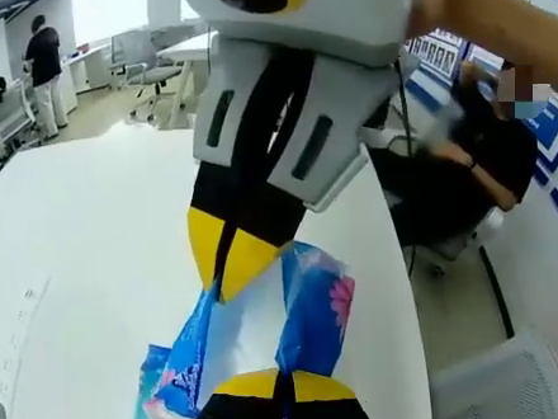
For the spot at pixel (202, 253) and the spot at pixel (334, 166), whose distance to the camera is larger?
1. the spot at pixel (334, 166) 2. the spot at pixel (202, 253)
2. the spot at pixel (202, 253)
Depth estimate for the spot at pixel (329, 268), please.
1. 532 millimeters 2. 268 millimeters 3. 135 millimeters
3. 135 millimeters
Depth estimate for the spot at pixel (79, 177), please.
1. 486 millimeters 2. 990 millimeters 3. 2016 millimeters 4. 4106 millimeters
1. 486 millimeters
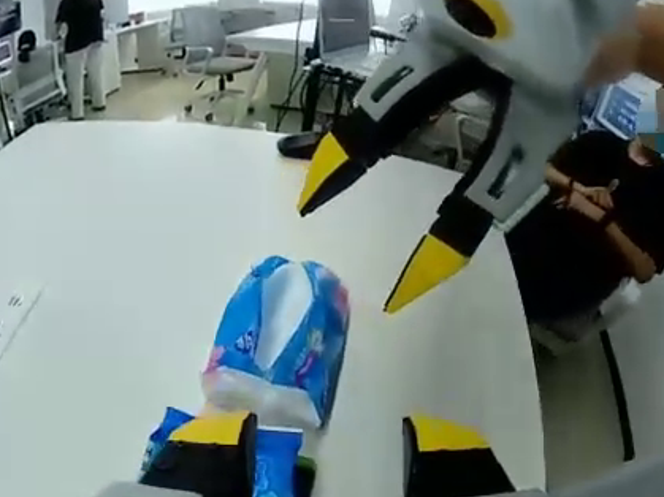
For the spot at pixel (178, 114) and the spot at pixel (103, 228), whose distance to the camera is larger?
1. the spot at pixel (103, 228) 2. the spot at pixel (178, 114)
2. the spot at pixel (178, 114)
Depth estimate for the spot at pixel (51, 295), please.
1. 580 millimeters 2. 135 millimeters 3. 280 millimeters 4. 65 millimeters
3. 280 millimeters
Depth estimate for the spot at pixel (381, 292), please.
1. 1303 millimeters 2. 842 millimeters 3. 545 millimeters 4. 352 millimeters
4. 352 millimeters
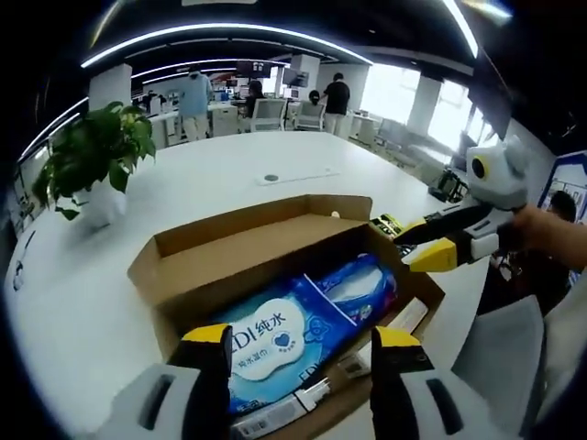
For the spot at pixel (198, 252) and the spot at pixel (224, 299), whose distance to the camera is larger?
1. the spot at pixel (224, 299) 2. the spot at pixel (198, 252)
2. the spot at pixel (198, 252)
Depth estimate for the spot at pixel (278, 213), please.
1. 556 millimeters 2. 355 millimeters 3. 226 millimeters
2. 355 millimeters
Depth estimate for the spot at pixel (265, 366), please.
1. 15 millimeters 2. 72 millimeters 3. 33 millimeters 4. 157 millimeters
4. 157 millimeters
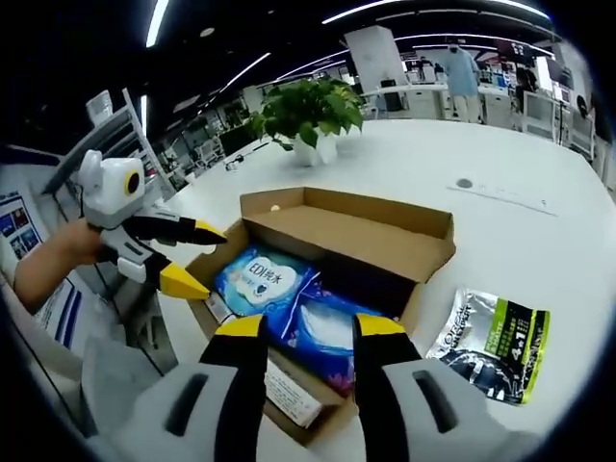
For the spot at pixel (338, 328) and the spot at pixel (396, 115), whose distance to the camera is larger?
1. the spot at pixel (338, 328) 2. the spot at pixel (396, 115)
2. the spot at pixel (396, 115)
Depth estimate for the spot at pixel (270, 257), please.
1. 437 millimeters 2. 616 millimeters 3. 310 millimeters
3. 310 millimeters
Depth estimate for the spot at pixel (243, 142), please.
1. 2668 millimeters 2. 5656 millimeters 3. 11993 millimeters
1. 2668 millimeters
